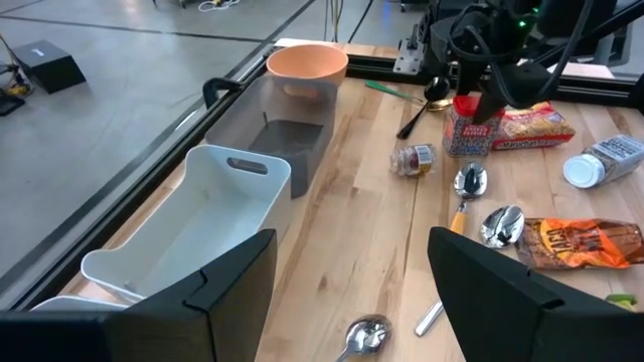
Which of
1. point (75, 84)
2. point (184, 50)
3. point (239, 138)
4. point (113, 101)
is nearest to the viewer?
point (239, 138)

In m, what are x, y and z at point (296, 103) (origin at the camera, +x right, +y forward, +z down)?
(-0.050, 0.565, -0.141)

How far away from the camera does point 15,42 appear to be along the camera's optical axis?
3320 mm

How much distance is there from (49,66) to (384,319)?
3.270 meters

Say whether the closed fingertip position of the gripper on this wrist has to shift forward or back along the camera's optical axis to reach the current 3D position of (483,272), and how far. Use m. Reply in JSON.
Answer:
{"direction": "back", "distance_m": 0.034}

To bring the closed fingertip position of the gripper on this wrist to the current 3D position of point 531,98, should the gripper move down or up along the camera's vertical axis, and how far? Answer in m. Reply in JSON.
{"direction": "up", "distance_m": 0.111}

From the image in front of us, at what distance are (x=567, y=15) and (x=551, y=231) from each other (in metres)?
0.234

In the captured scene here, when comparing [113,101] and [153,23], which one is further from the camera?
[153,23]

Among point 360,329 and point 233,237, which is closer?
point 360,329

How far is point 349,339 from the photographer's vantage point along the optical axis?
309 millimetres

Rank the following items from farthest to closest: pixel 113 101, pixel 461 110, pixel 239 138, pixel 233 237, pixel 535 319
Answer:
1. pixel 113 101
2. pixel 239 138
3. pixel 461 110
4. pixel 233 237
5. pixel 535 319

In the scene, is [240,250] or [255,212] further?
[255,212]

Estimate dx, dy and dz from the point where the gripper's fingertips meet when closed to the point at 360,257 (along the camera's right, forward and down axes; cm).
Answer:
(3.1, 26.8, 6.7)

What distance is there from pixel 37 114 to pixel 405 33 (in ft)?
10.296

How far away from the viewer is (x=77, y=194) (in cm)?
178.3

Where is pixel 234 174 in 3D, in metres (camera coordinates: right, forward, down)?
(-0.116, 0.419, -0.012)

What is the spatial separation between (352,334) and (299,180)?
0.199 metres

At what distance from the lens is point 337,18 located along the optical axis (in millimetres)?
1256

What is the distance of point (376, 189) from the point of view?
1.502ft

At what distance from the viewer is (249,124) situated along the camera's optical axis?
0.529 meters

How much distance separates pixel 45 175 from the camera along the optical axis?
191.4cm

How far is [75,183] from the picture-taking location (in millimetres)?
1853

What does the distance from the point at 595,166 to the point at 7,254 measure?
2172 mm

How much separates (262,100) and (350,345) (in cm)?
41.3

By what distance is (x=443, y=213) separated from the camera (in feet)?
1.384

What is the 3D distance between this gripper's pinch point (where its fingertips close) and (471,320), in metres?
0.042

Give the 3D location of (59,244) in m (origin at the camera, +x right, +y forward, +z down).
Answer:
(-1.268, 1.541, 0.291)
